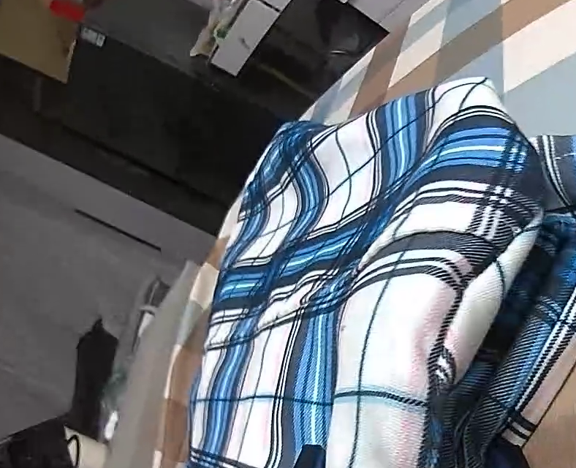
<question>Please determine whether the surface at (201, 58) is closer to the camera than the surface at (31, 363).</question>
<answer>Yes.</answer>
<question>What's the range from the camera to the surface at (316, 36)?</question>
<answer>Around 177 centimeters.</answer>
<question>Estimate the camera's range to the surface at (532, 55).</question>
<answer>Around 20 centimeters.</answer>
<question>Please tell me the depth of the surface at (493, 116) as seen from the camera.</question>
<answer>Around 13 centimeters.</answer>
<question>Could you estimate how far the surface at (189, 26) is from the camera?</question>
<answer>Around 197 centimeters.</answer>
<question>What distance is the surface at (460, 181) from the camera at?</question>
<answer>Around 11 centimeters.</answer>
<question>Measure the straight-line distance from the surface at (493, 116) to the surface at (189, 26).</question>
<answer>Around 216 centimeters.</answer>
